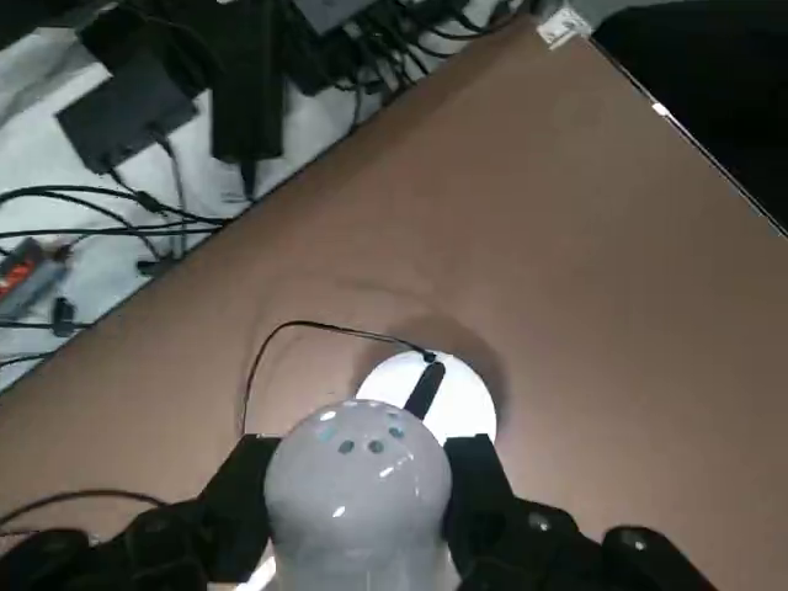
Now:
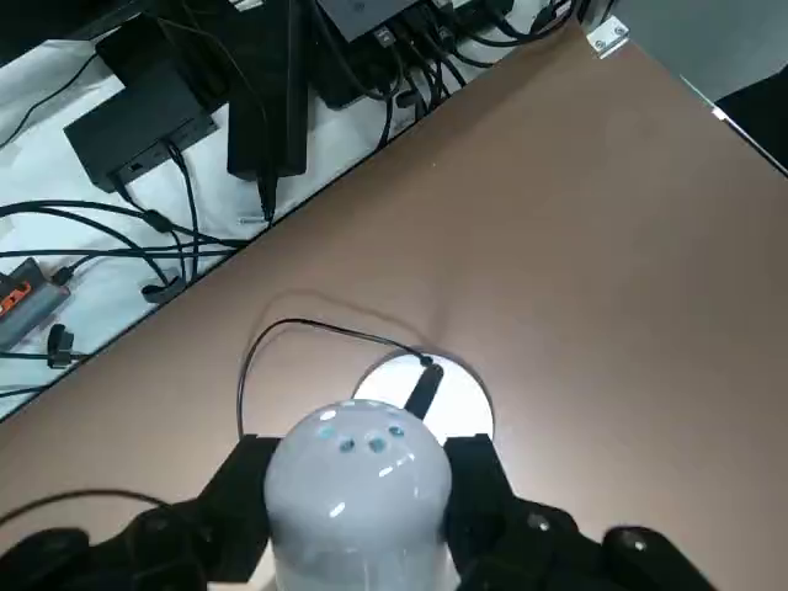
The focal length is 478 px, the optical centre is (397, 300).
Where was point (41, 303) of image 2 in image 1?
[42, 278]
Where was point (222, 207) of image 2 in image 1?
[206, 188]
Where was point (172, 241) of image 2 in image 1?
[162, 220]
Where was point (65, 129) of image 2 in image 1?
[56, 115]
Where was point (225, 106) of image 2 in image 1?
[205, 94]
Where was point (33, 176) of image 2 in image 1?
[26, 160]
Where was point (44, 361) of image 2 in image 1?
[49, 330]
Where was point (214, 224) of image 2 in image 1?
[200, 204]
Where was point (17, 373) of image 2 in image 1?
[23, 342]
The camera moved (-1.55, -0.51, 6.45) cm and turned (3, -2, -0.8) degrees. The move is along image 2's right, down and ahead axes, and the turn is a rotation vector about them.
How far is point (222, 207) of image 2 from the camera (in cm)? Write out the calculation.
Match in image 1: (206, 188)
Lens distortion: small
With the camera's turn undone = (206, 188) rotated by (-3, 2, 0.8) degrees = (228, 213)
Disparity in x = 228 − 222 = 6 px, too small to triangulate
Depth by eye ≈ 54.2 cm
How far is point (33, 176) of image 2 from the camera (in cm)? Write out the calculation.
Match in image 1: (26, 160)
Lens distortion: small
With the camera's turn undone = (26, 160) rotated by (-3, 2, 0.8) degrees = (59, 185)
Disparity in x = 59 − 33 = 26 px
Pixels from centre = 59 − 397 = -338 px
Depth = (focal length × move right − pixels from centre × move ahead) ÷ disparity = (478 × (-1.55) − (-338) × 6.45) ÷ 26 = (-740.9 − (-2180.1)) ÷ 26 = 1439.2 ÷ 26 = 55.4 cm
